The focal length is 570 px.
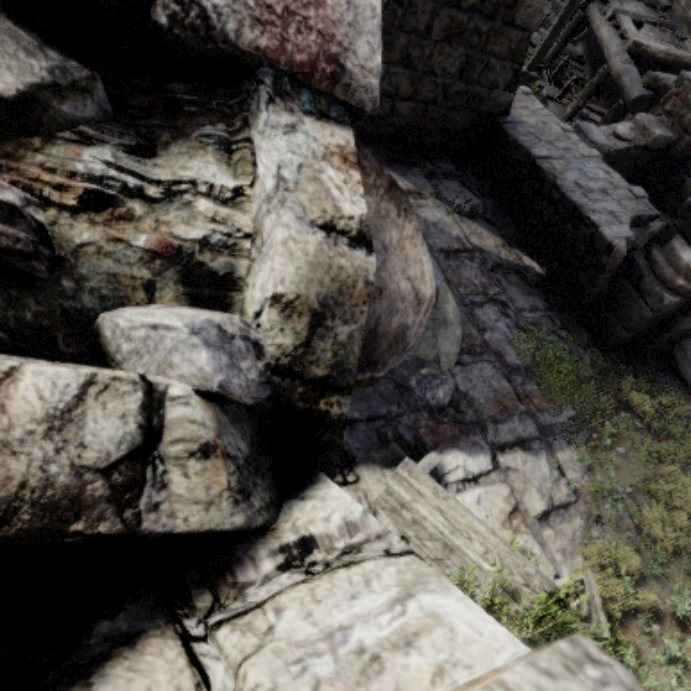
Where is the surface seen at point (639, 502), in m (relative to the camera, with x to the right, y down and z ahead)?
(3.77, 2.03, 7.15)

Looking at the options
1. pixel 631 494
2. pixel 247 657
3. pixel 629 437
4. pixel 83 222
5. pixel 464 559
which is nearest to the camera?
pixel 247 657

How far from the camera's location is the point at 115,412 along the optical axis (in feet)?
3.18

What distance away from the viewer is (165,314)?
1089 millimetres

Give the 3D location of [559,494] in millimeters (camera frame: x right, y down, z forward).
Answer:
(2586, 1834, 6760)

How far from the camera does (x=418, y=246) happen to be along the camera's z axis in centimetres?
159

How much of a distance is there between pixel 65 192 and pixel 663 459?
27.5 ft

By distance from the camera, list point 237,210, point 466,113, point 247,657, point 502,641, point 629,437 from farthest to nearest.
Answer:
point 466,113
point 629,437
point 237,210
point 247,657
point 502,641

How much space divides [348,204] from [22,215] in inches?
26.1

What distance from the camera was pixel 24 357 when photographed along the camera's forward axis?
1.01 m

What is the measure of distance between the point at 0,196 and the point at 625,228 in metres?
9.08

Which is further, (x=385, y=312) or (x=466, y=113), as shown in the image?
(x=466, y=113)

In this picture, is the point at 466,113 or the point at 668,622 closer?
the point at 668,622

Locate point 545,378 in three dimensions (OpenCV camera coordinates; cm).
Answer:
(281, 51, 809)

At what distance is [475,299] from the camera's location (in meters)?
8.61

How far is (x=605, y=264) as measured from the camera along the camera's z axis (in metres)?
8.52

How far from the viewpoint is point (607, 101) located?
22.3 metres

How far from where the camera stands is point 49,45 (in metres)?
1.20

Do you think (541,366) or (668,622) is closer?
(668,622)

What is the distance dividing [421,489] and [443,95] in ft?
24.1

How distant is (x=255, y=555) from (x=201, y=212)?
0.72 meters

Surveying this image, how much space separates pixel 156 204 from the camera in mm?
1208

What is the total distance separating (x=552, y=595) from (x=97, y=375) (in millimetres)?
5410
